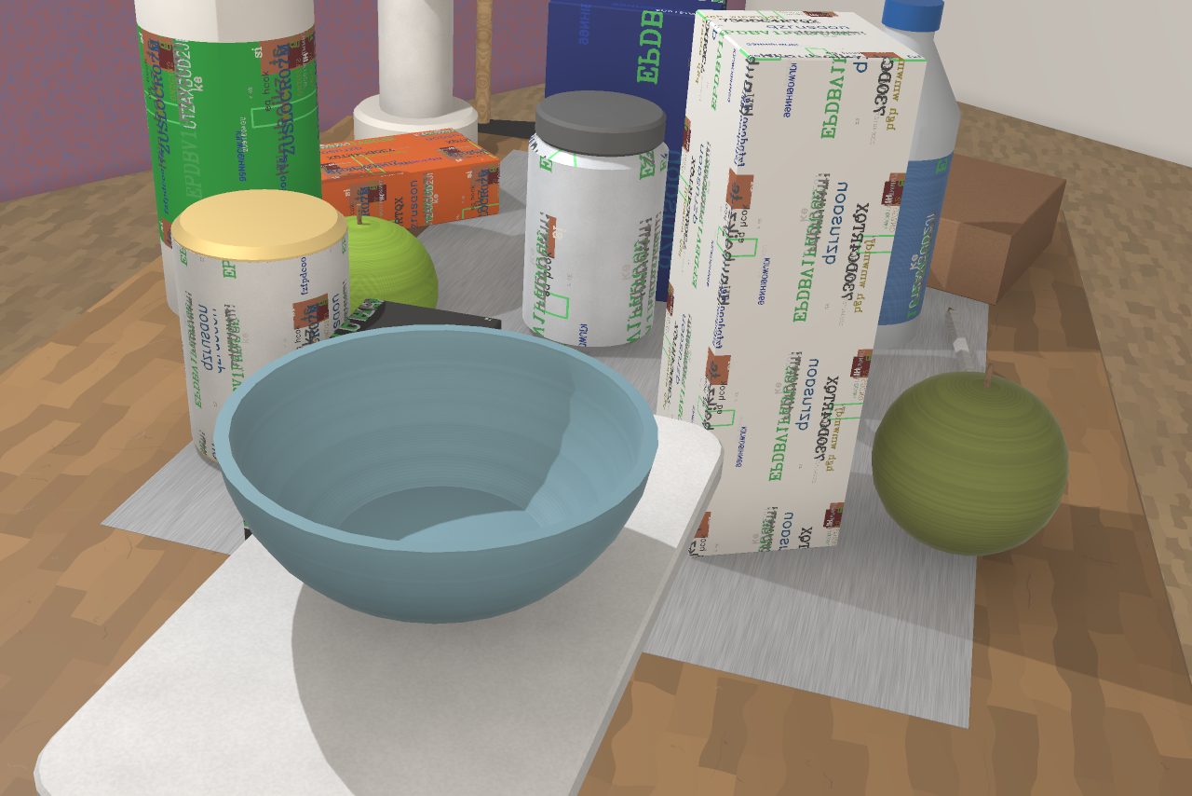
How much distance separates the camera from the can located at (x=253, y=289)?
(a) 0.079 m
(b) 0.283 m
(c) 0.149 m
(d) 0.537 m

d

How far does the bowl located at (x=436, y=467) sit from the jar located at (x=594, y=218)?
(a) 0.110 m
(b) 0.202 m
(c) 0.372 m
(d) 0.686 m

c

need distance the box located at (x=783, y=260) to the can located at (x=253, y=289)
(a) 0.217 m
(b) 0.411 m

a

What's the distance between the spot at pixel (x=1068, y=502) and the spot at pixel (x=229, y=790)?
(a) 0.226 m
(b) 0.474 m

b

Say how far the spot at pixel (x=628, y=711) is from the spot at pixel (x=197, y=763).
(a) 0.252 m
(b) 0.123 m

a

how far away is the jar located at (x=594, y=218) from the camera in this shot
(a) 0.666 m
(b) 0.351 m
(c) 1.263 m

a

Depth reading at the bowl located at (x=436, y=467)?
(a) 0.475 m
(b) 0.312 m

b

